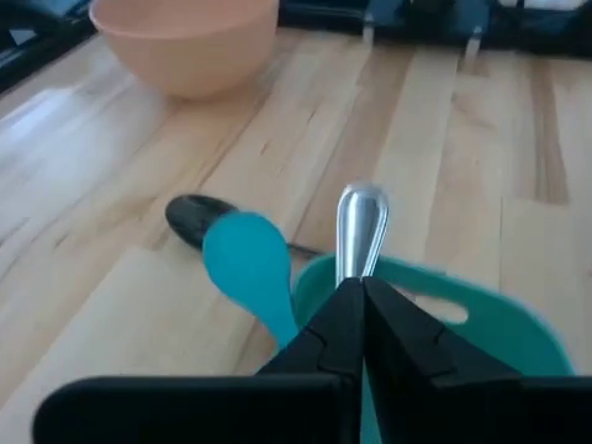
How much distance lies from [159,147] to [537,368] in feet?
0.95

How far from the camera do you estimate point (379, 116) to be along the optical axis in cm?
33.0

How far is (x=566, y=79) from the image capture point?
0.35 metres

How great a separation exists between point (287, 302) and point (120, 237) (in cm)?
15.0

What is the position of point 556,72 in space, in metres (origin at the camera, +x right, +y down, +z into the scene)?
(0.247, -0.142, 0.358)

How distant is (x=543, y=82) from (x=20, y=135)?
1.501ft

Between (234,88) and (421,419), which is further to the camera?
(234,88)

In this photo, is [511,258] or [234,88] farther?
[234,88]

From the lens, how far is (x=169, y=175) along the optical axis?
0.30m

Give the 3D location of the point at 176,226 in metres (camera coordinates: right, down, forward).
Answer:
(-0.069, 0.003, 0.239)

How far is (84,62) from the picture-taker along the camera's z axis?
0.43m

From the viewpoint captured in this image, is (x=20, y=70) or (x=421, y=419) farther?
(x=20, y=70)

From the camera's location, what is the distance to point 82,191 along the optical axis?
11.58 inches

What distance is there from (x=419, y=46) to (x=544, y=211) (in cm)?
24.1

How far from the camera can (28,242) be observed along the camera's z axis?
26.5cm

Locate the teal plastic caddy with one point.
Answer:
[493, 323]

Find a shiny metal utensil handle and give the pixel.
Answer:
[363, 231]

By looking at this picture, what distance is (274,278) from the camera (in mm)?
166

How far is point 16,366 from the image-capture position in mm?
209
